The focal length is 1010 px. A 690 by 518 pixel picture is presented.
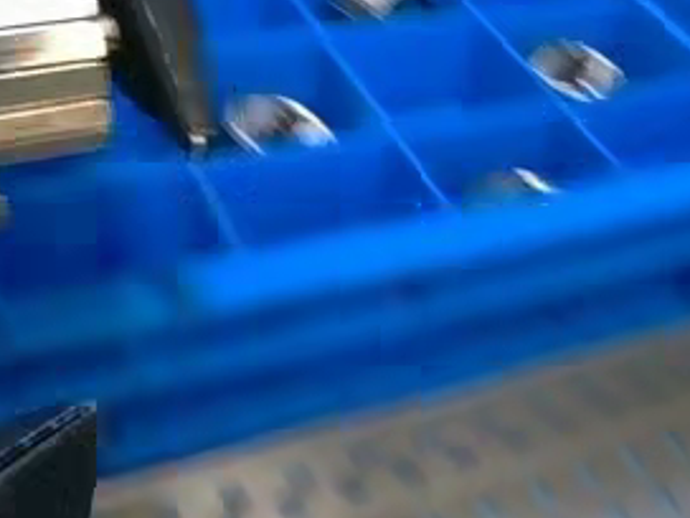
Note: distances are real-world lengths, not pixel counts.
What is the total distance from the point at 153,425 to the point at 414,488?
62 mm

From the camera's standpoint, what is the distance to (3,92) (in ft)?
0.444

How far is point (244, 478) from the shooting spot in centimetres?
22.2

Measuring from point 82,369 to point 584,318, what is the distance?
13.4cm

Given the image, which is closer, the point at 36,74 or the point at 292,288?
the point at 36,74

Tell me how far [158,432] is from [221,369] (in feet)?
0.074

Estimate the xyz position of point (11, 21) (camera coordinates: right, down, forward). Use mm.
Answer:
(-45, -32, 136)

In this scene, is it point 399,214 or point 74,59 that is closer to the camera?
point 74,59

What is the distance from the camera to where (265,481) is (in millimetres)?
223

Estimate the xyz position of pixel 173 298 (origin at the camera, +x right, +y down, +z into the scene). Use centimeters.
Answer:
(-3.3, 0.8, 19.4)

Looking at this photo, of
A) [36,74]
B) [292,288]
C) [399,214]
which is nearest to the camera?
[36,74]

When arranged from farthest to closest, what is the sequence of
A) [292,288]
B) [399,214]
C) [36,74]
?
[399,214] > [292,288] > [36,74]

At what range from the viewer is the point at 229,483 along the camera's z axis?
8.71 inches

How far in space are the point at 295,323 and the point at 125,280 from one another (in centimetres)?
3.9

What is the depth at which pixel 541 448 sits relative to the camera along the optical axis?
0.244m

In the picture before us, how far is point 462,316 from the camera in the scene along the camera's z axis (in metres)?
0.235

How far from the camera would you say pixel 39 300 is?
184 mm

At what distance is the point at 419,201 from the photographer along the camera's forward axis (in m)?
0.259

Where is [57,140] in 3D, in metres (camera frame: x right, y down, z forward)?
(-0.041, -0.017, 0.143)

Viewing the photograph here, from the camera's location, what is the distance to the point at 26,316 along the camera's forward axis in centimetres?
18.2

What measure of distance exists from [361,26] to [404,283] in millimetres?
120

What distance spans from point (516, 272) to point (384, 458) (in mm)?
54

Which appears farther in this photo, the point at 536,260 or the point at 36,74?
the point at 536,260
